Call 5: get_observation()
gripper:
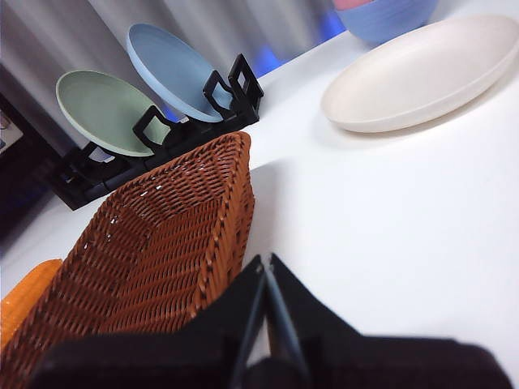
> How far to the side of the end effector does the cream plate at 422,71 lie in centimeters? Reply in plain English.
Estimate: 18.2 centimetres to the right.
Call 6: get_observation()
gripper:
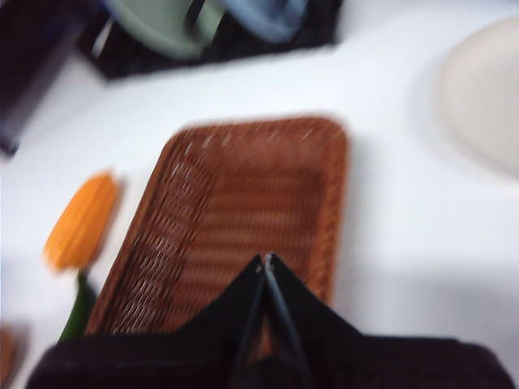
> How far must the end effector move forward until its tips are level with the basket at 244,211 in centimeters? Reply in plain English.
23.4 centimetres.
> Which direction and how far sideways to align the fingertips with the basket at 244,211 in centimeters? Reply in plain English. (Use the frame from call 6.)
2.2 centimetres to the left, roughly.
